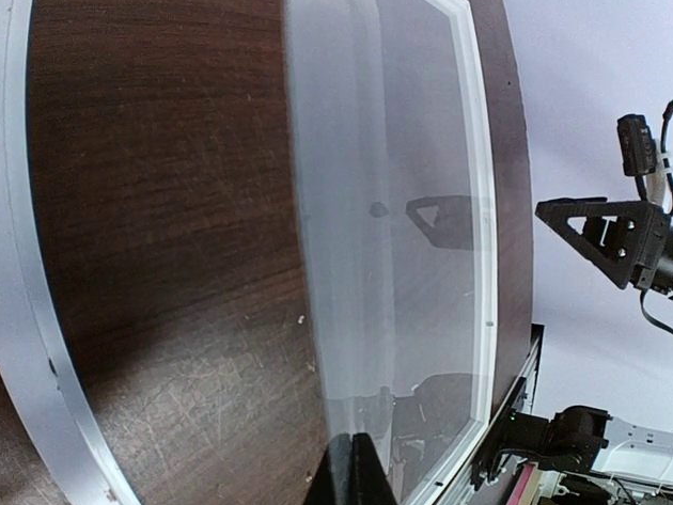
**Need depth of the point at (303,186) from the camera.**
Depth: 154 mm.

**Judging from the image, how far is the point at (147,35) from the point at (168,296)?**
My estimate is 90 mm.

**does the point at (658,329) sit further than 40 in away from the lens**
No

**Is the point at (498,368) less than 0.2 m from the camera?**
No

